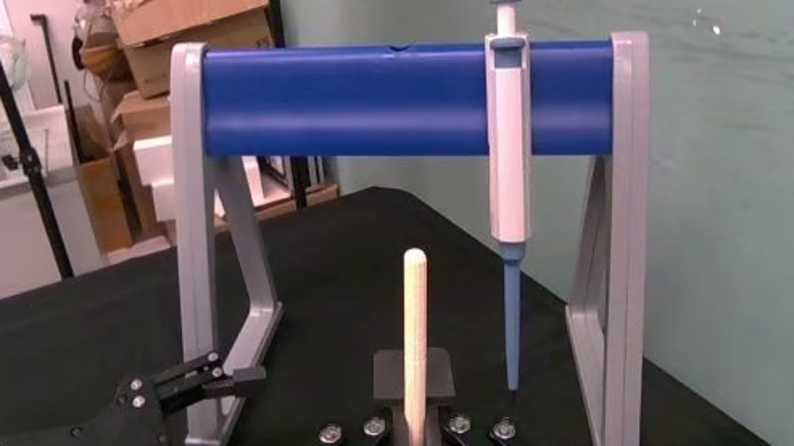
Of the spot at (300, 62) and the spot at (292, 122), the spot at (292, 122) is lower.
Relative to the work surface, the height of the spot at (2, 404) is 0.000 meters.
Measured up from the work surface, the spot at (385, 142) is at 0.215 meters.
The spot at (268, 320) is 0.020 meters above the work surface.
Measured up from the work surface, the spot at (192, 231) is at 0.166 meters.
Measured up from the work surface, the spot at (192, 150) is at 0.216 meters.
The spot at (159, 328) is 0.000 meters above the work surface.
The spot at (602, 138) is 0.215 meters above the work surface.
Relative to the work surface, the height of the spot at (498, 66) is 0.266 meters.
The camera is 0.369 meters above the work surface.
